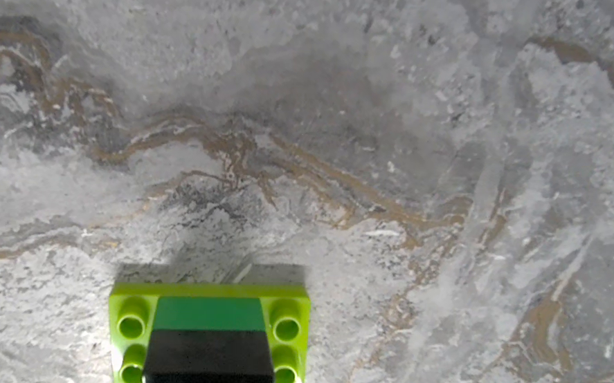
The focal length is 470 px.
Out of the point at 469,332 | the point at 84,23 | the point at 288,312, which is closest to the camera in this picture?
the point at 84,23

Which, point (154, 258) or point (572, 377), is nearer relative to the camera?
point (154, 258)

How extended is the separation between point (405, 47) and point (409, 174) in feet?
0.11

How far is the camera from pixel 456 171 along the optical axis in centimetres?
15.7

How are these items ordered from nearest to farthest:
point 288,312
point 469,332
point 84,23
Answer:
point 84,23 < point 288,312 < point 469,332

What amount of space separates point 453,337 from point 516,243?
3.6cm

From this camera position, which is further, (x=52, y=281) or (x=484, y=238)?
(x=484, y=238)

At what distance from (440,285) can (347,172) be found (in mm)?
49

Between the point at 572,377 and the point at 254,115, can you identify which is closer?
the point at 254,115

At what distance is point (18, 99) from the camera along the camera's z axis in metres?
0.13

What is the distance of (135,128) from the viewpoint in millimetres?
134

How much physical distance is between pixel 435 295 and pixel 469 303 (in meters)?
0.01

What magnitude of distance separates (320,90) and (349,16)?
0.02 meters

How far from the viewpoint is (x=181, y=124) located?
0.14m

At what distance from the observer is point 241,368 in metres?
0.11

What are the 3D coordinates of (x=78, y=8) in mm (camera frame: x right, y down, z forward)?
(-64, -48, 125)

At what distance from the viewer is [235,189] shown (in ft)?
0.47

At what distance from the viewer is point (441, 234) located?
16.0cm

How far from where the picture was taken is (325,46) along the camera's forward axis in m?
0.14

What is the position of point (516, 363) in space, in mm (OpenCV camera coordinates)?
(72, 58, 176)

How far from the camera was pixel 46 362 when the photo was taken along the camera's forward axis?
0.468ft

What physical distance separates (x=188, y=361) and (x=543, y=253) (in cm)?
12.1

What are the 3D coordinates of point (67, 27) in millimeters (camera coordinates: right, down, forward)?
(-68, -43, 125)
